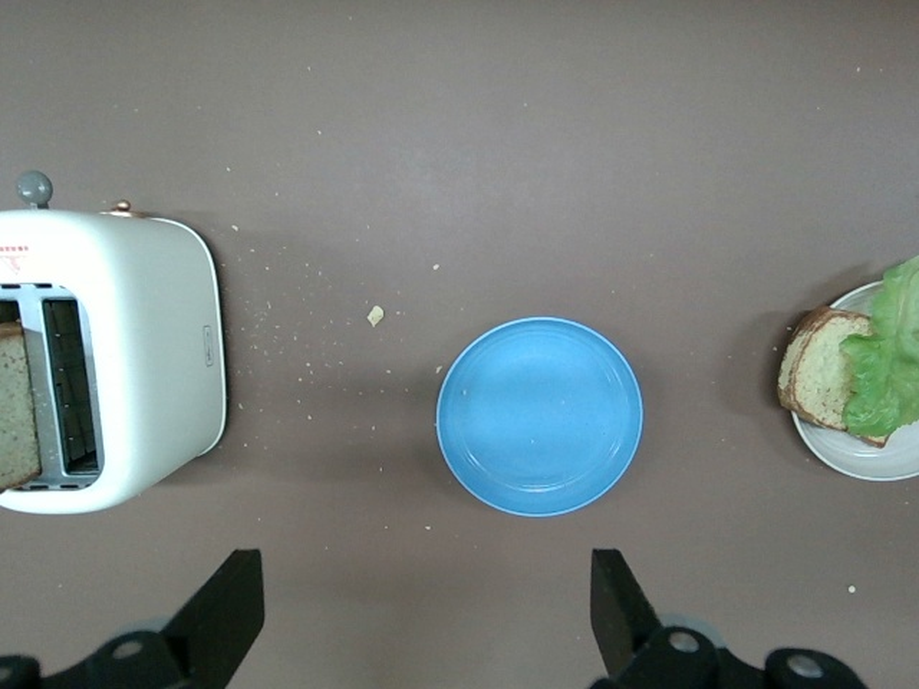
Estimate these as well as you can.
Lining the jaws up with the toaster at (x=112, y=297) requires a translation of 236 mm left and 79 mm up.
Measured from the fingertips, the blue plate at (x=540, y=398) is 398 mm away.
Depth-wise, along the approach, the toaster at (x=112, y=297) lies in front of the fingers by 229 mm.
